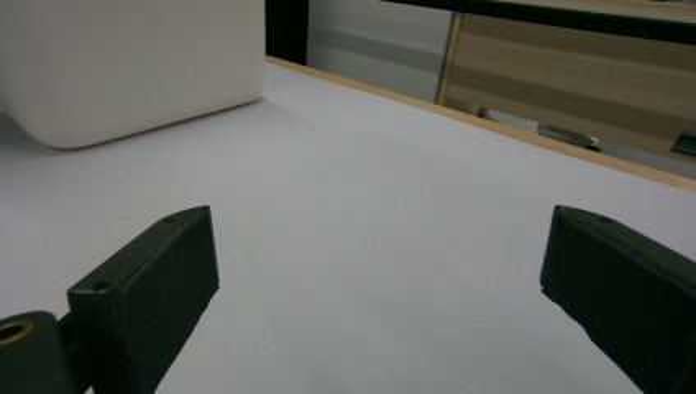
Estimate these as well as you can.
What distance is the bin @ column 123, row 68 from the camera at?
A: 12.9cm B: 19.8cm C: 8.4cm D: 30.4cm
D: 30.4cm

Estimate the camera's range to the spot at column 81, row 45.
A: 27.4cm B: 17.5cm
A: 27.4cm

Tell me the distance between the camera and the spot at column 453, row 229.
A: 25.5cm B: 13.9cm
A: 25.5cm

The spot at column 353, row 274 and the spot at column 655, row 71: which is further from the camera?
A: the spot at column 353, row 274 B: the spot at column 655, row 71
B: the spot at column 655, row 71

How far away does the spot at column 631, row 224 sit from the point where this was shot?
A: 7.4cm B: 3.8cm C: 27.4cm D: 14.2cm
C: 27.4cm

